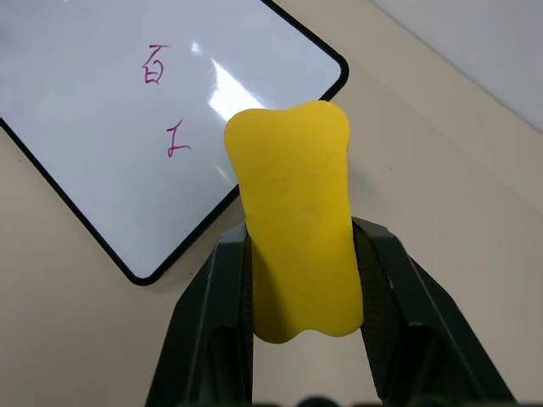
A gripper closing on the yellow eraser needs an opening of about 28 mm.
The maximum extent of the yellow eraser is roughly 61 mm.
